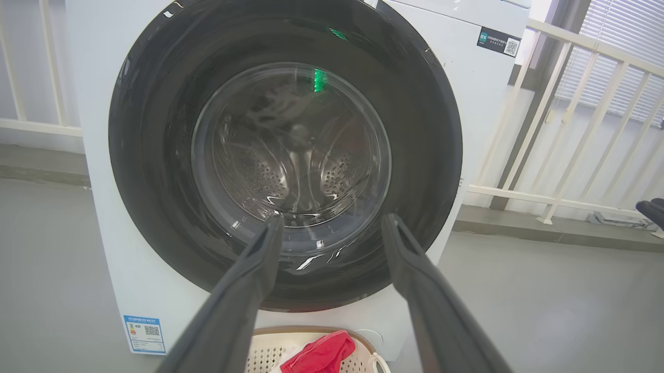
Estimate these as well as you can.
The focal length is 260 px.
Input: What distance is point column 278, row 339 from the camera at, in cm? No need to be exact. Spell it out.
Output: Forty-eight centimetres.
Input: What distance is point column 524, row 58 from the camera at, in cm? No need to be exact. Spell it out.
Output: One hundred nineteen centimetres.
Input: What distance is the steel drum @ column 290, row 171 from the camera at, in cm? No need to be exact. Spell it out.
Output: Forty-three centimetres.
